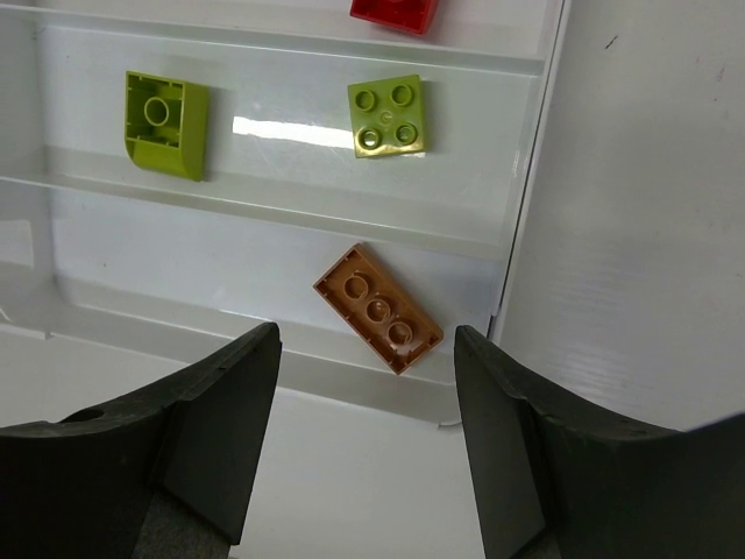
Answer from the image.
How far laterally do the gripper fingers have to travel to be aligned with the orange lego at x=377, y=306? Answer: It comes to 3mm to the right.
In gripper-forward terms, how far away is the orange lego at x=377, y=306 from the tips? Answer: Roughly 57mm.
